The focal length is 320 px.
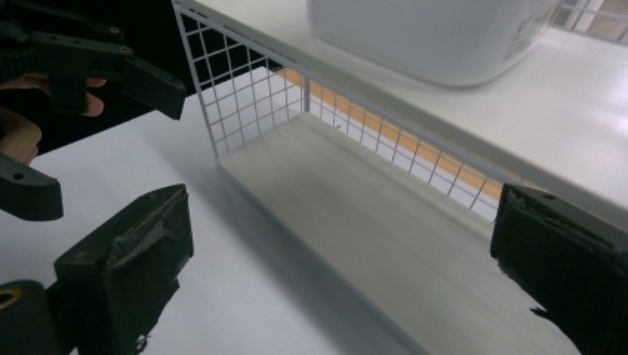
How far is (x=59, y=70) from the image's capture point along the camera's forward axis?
17.9 cm

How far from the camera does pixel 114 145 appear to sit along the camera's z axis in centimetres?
43.8

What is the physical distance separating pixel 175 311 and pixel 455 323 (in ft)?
0.77

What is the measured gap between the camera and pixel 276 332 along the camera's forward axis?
0.880 ft

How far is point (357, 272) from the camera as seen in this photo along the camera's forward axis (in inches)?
11.36

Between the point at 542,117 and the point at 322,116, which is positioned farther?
the point at 322,116

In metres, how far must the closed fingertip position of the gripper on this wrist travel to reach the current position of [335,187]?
0.25

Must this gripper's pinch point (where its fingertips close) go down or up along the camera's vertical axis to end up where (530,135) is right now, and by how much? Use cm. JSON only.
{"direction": "up", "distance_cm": 2.3}

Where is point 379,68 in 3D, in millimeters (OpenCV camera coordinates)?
(34, -56, 166)

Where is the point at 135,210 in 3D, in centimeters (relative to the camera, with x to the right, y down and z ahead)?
(-3.9, 0.7, 7.0)

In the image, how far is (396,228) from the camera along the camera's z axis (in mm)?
322

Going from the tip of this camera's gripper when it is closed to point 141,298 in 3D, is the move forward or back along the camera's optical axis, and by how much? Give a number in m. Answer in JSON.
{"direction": "back", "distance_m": 0.048}

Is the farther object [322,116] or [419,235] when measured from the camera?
[322,116]

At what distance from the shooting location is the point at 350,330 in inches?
10.60

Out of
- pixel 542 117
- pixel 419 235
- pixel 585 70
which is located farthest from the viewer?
pixel 419 235

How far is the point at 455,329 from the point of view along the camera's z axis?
253 mm

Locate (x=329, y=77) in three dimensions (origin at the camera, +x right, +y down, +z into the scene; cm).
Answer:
(0.9, -5.4, 17.4)

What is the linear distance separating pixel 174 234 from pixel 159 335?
244mm

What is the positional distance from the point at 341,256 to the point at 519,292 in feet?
0.51

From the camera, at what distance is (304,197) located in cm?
35.2

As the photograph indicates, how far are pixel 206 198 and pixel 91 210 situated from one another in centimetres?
12.7

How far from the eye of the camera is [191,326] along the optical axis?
27.2 cm

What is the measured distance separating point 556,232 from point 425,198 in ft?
0.94

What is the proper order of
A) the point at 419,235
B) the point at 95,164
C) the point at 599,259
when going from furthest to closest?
1. the point at 95,164
2. the point at 419,235
3. the point at 599,259

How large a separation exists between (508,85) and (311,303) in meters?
0.23

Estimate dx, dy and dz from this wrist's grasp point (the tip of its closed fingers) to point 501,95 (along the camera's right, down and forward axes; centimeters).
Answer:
(7.9, -4.5, 3.7)

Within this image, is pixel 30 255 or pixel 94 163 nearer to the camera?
pixel 30 255
